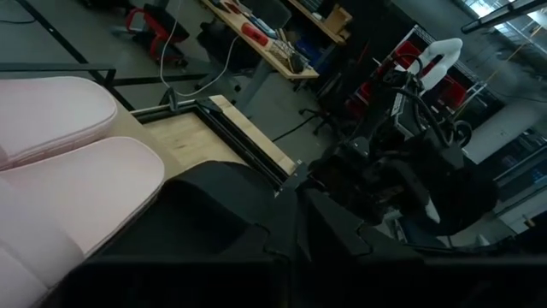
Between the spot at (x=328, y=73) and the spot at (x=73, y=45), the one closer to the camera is the spot at (x=73, y=45).
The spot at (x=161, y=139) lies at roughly 2 ft from the camera.
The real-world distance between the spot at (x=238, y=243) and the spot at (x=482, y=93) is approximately 17 ft.
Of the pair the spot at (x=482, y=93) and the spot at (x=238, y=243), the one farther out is the spot at (x=482, y=93).
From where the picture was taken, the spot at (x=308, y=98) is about 15 ft away.
